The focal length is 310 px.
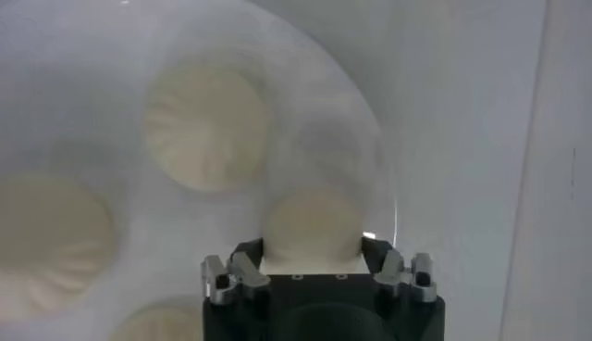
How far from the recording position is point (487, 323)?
1.092 feet

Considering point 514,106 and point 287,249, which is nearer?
point 287,249

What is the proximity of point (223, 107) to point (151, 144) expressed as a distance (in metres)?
0.052

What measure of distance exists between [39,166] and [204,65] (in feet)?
0.374

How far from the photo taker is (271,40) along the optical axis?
20.3cm

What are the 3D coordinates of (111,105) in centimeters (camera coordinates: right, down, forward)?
(-11.5, -4.2, 18.6)

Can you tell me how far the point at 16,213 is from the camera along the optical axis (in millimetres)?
176

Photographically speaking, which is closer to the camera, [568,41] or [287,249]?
[287,249]

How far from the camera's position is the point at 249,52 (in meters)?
0.204

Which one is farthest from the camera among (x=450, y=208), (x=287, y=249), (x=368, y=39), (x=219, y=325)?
(x=450, y=208)

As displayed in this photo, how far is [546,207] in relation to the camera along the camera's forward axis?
31.2cm

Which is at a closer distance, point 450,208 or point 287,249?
point 287,249

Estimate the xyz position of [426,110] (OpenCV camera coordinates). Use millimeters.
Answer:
(116, -57, 278)

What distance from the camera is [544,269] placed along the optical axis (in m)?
0.310

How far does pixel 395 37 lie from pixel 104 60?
21.9 cm

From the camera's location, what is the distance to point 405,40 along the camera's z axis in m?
0.265

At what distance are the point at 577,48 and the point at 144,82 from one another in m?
0.397

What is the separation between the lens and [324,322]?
0.128 m

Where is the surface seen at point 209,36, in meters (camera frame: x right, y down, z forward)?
(-0.057, -0.087, 0.193)

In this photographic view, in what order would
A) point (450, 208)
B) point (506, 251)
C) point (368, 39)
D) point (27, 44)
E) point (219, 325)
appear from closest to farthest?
point (219, 325), point (27, 44), point (368, 39), point (450, 208), point (506, 251)

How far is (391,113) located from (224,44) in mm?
149

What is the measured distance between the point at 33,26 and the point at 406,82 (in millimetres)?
258

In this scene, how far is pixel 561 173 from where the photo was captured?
30.4cm
